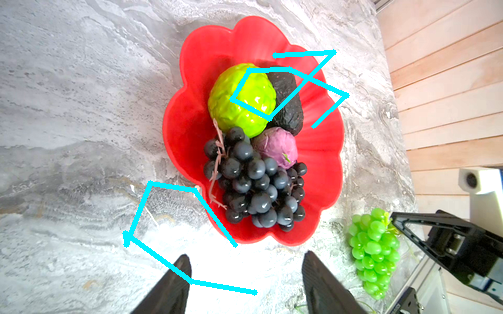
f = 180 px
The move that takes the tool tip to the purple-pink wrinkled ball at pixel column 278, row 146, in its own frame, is 38 mm to the right, 12 mm up and 125 mm forward.
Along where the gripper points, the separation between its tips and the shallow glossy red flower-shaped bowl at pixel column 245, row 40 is 189 mm.
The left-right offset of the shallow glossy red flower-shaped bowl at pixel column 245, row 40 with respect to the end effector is 2 mm to the right.
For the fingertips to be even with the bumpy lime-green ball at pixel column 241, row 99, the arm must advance 112 mm.
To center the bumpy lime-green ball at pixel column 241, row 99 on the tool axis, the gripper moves 3 mm to the left and 63 mm up.
